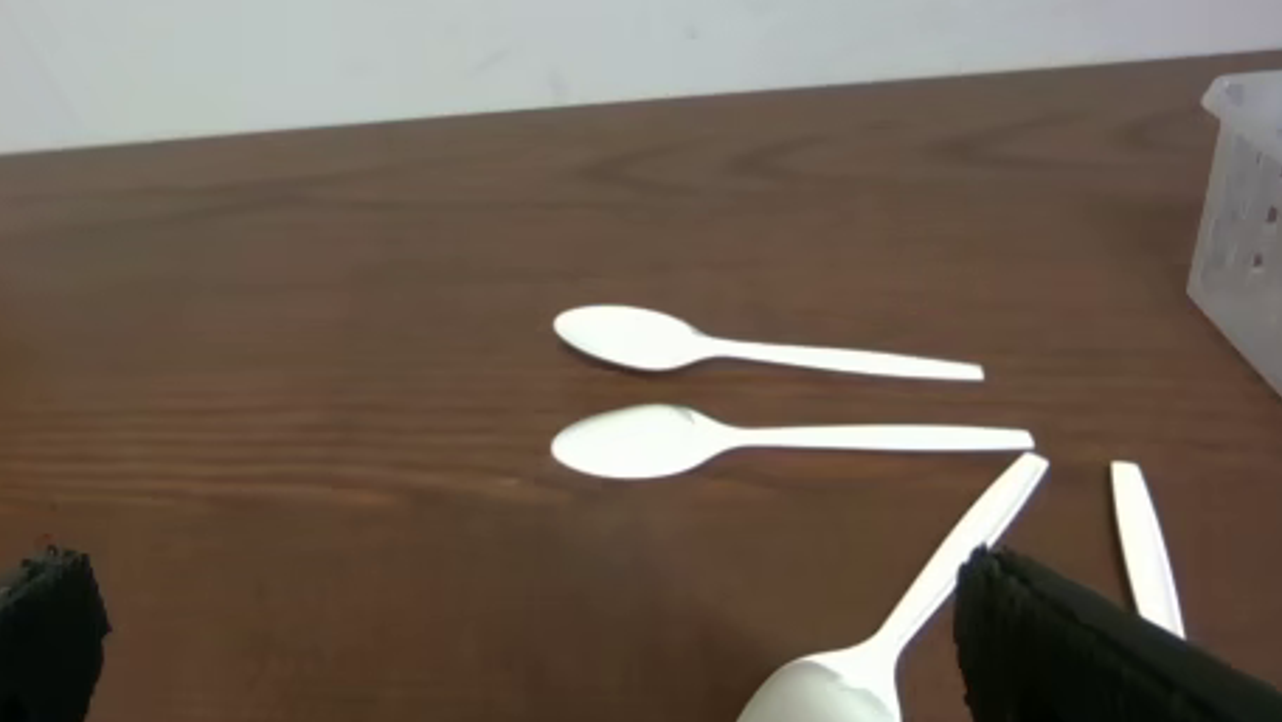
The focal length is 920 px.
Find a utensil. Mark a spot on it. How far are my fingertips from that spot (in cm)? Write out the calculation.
Where the fingertips would meet: pixel (509, 600), depth: about 9.5 cm
Utensil: pixel (645, 442), depth: about 34.2 cm
Ahead = object depth - fingertip depth = 34.2 - 9.5 = 24.7 cm
Right of the fingertips: about 4.8 cm
Down from the fingertips: about 2.8 cm
Distance = sqrt(ahead^2 + right^2 + down^2) = sqrt(24.7^2 + 4.8^2 + 2.8^2) = 25.3 cm
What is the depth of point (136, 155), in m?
0.63
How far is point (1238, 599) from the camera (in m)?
0.26
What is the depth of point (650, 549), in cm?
30.2
